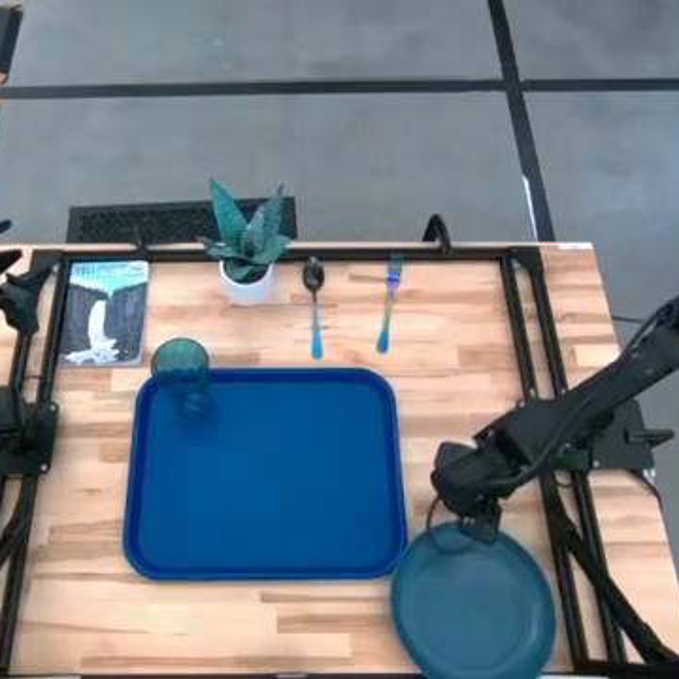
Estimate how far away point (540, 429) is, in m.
0.718
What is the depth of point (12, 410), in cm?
91.7
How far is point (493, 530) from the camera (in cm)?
83.4
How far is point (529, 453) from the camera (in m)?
0.718
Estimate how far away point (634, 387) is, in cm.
67.9
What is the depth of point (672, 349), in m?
0.663
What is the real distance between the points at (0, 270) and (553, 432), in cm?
72.1
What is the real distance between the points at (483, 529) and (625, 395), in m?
0.275
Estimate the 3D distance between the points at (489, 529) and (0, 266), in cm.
74.8
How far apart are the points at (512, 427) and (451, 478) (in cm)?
9.8
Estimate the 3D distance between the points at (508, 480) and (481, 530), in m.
0.120
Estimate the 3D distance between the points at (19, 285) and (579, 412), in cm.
66.9
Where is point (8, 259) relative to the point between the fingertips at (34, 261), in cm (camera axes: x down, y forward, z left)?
-0.2, -0.5, 3.3
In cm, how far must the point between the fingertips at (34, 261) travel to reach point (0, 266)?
4.3
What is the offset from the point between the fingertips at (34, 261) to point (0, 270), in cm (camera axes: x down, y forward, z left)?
1.3, -0.6, 4.2
